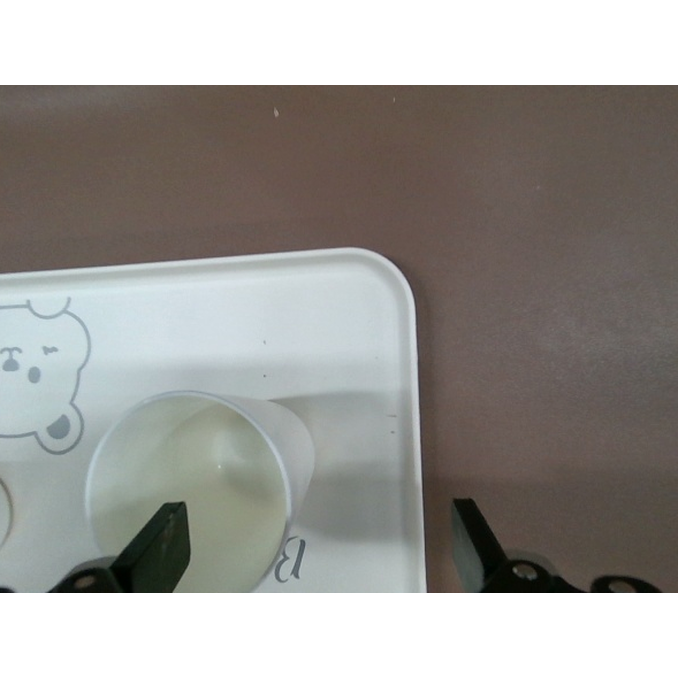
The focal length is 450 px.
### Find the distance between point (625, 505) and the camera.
207 millimeters.

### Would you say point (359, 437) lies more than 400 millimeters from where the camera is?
No.

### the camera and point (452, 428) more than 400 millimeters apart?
No.

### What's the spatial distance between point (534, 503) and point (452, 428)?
54 millimeters.

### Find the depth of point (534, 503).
214 millimeters.

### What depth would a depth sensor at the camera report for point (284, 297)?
238 millimeters.

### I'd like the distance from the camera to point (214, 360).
243 millimeters.

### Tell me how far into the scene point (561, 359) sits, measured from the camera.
216 millimeters.

